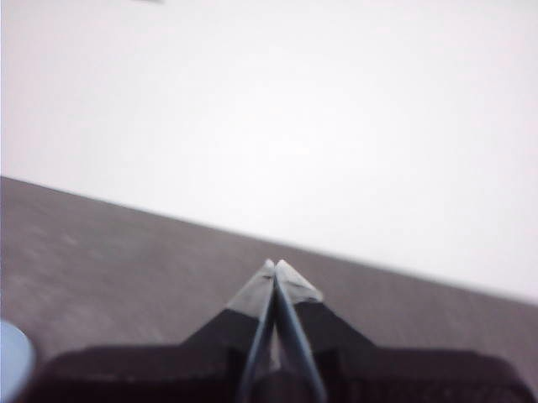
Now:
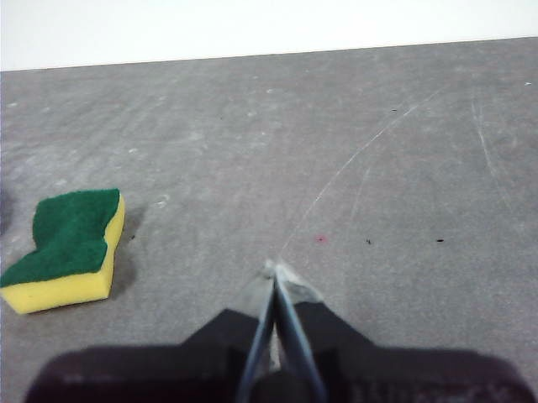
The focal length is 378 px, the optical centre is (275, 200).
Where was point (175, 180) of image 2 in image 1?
hidden
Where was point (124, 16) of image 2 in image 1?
[194, 180]
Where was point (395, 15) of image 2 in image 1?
[415, 246]
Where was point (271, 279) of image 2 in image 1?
on the gripper
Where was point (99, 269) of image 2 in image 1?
out of view
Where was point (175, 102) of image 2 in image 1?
[213, 277]
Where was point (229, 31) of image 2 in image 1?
[274, 215]
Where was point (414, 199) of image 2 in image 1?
out of view
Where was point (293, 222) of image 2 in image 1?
out of view
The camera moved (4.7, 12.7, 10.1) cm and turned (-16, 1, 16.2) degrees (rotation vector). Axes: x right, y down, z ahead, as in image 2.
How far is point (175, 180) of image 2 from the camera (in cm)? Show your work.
Same point in image 1: hidden, so can't triangulate
Estimated depth ≈ 39.7 cm
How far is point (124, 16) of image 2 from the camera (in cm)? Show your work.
Same point in image 1: (194, 180)
Lens distortion: small
Corrected for the turn = (194, 180) rotated by (16, -1, -16.2) degrees = (165, 97)
Disparity in y = 97 - 16 = 81 px
Pixels from centre = 97 - 200 = -103 px
Depth = (focal length × move down - pixels from centre × move ahead) / disparity = (378 × 12.7 - (-103) × 10.1) / 81 = (4800.6 - (-1040.3)) / 81 = 5840.9 / 81 = 72.1 cm
